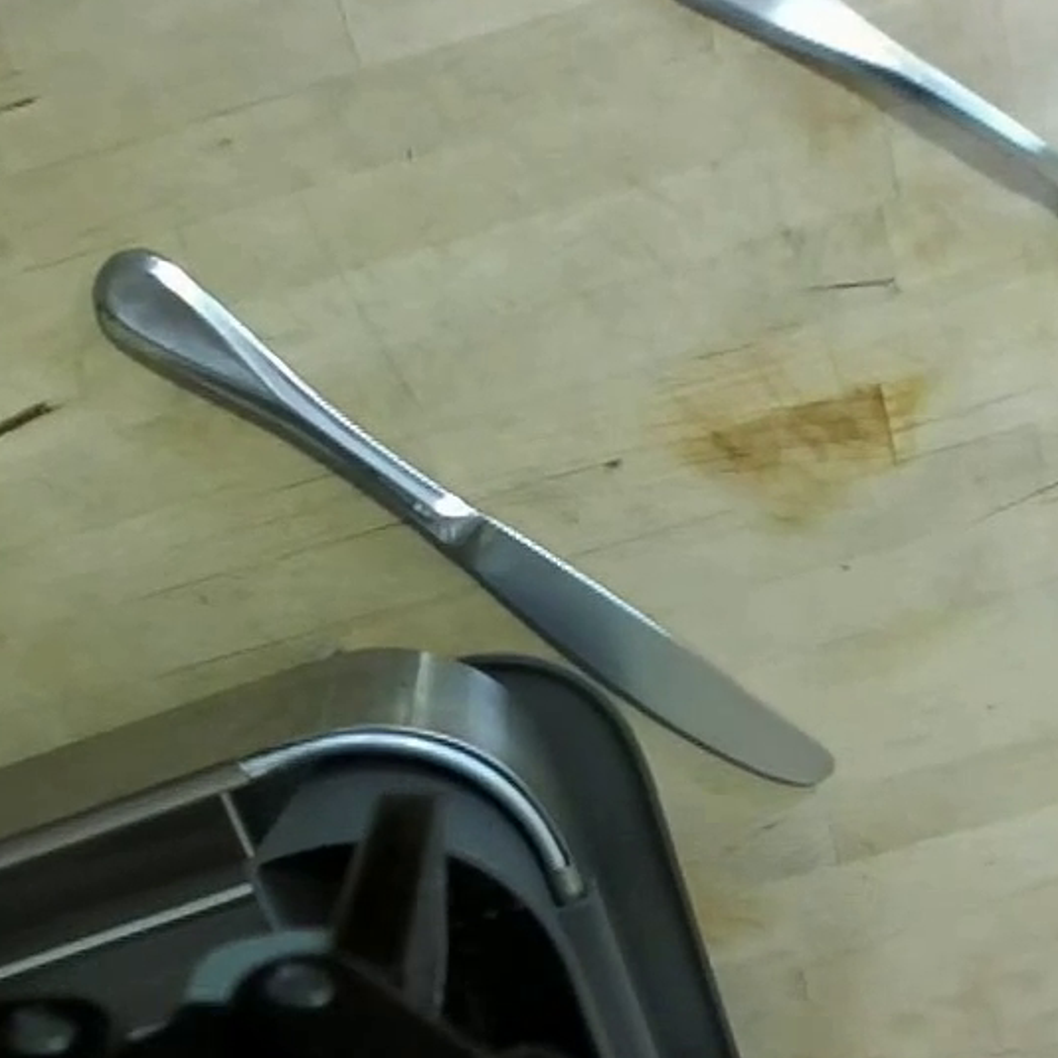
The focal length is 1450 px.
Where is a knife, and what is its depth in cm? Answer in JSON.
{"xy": [171, 325], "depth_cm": 38.9}
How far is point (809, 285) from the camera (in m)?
0.40
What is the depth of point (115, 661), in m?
0.42
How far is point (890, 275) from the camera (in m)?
0.40
